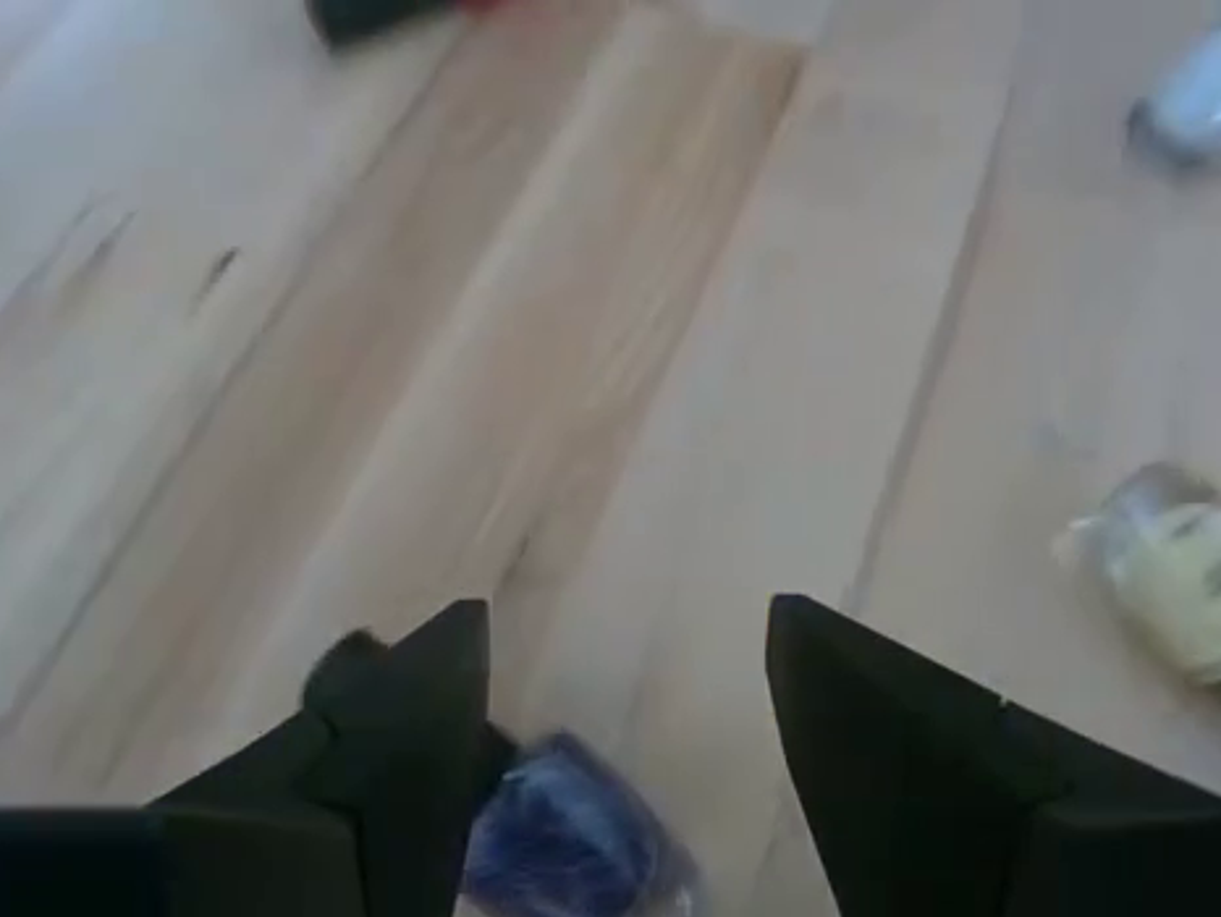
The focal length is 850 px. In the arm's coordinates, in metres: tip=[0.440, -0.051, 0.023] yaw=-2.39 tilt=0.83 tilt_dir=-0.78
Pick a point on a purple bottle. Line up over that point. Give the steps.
Purple bottle: at (572, 839)
Spot straight below the gripper: (632, 695)
Offset right in the picture: about -0.010 m
Offset up in the picture: about -0.024 m
Picture right, in the arm's axes = (cos(yaw), sin(yaw)) = (cos(-2.39), sin(-2.39)) = (-0.731, -0.683)
Picture up, in the arm's axes = (-sin(yaw), cos(yaw)) = (0.683, -0.731)
Move = offset right * picture right + offset up * picture up = -0.010 * (-0.731, -0.683) + (-0.024) * (0.683, -0.731) = (-0.009, 0.024) m
Target = tip + move = (0.440, -0.051) + (-0.009, 0.024) = (0.431, -0.027) m
Distance to move = sqrt((-0.009)^2 + 0.024^2) = 0.026 m
Already lined up (within 0.02 m)? 0.026 >= 0.02, so no
